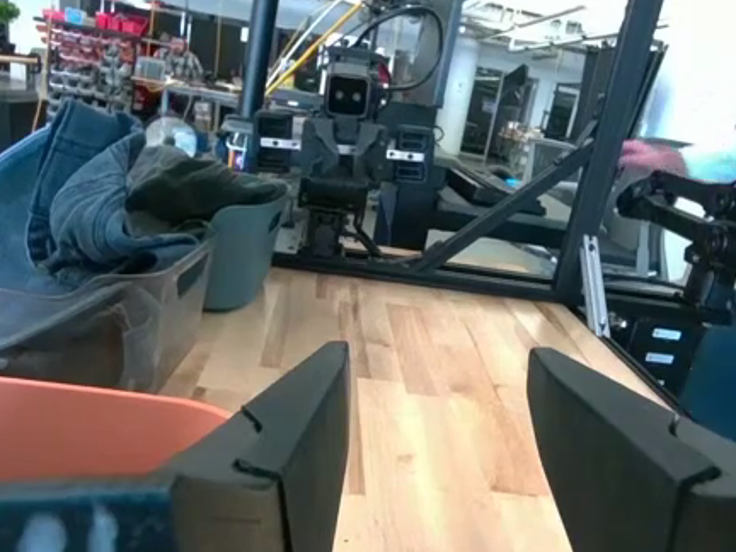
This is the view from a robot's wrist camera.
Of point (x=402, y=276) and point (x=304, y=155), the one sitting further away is point (x=402, y=276).
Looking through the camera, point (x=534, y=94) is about 156 inches away.
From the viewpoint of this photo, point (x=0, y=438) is 9 inches away.
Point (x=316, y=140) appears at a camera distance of 22 inches.
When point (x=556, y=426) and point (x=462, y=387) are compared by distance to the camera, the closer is point (x=556, y=426).
